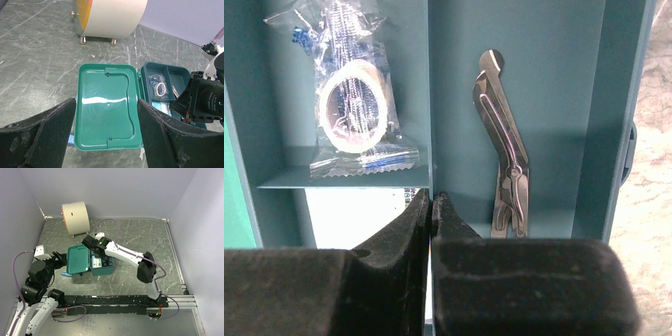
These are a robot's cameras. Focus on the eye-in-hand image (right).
**Question:** depth from camera for the scissors @ column 503, row 155
a) 3.1 inches
b) 5.8 inches
**Answer:** b) 5.8 inches

**Question:** Give me the range from the camera to the divider @ column 429, row 92.
a) 4.6 inches
b) 7.8 inches
**Answer:** a) 4.6 inches

**Question:** Give me the depth of the point at column 392, row 227.
a) 7.2 inches
b) 3.8 inches
c) 2.0 inches
d) 1.1 inches
**Answer:** b) 3.8 inches

